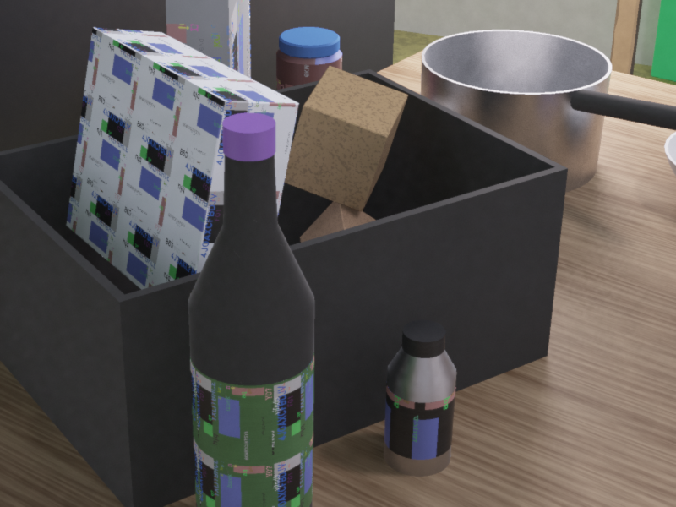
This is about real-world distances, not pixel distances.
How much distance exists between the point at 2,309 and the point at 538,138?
1.890ft

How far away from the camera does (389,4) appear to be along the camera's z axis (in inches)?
73.95

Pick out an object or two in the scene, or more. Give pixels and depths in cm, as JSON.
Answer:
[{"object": "bottle", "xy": [420, 402], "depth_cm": 92.0}]

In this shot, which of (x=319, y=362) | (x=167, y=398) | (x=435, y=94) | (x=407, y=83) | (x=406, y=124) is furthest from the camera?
(x=407, y=83)

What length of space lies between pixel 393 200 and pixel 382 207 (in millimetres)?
21

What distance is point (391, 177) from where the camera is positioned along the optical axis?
47.57 inches

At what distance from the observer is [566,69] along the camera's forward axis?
4.840 feet

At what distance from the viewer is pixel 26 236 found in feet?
3.085

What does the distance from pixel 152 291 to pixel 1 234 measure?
0.207 meters

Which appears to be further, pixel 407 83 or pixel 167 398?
pixel 407 83

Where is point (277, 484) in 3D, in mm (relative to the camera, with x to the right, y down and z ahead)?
(-37, 143, 818)

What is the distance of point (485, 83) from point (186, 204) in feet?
2.271

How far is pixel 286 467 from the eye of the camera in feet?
2.678

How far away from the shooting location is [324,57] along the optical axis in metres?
1.424

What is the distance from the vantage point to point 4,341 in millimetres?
1052

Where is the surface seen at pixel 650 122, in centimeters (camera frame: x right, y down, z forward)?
(29.3, -12.3, 124.3)

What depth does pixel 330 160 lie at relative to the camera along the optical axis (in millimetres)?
1054

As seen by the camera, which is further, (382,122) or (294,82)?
(294,82)
